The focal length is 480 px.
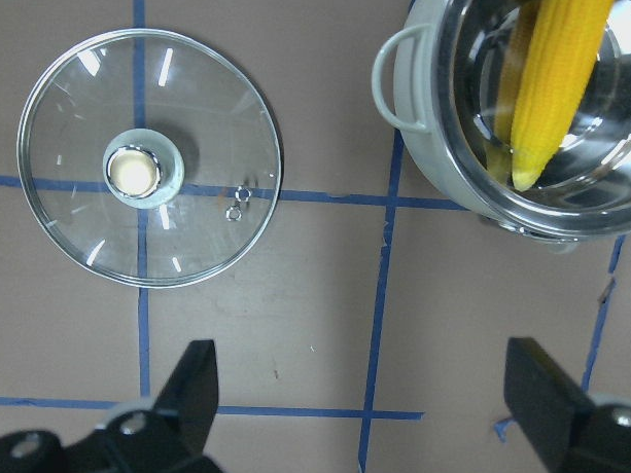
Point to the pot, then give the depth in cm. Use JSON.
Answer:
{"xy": [451, 166], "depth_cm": 32.5}

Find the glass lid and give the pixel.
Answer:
[209,145]

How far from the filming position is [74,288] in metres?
0.480

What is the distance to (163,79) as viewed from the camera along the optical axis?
43.2 cm

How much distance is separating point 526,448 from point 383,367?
0.652ft

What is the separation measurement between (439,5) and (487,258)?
0.265 metres

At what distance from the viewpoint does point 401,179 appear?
1.511 feet

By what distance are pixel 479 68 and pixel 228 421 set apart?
0.433 metres

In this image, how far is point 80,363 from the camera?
501mm

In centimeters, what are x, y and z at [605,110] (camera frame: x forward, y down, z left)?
(40.8, -10.9, -25.0)

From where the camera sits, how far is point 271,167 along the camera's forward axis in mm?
455

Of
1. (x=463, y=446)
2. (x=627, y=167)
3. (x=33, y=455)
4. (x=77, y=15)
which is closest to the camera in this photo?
(x=33, y=455)

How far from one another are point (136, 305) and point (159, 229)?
3.30 inches

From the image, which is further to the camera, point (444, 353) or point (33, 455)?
point (444, 353)

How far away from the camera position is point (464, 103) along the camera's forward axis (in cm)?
40.4

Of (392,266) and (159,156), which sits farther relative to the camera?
(392,266)

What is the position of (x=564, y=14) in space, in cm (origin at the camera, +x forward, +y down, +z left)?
(34.1, -16.0, -17.9)

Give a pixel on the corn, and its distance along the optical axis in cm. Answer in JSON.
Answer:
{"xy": [554, 74], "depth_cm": 35.1}

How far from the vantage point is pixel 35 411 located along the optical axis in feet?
1.683

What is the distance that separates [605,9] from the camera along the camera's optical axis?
33.8cm

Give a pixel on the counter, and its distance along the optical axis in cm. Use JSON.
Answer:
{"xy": [298, 331], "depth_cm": 49.8}
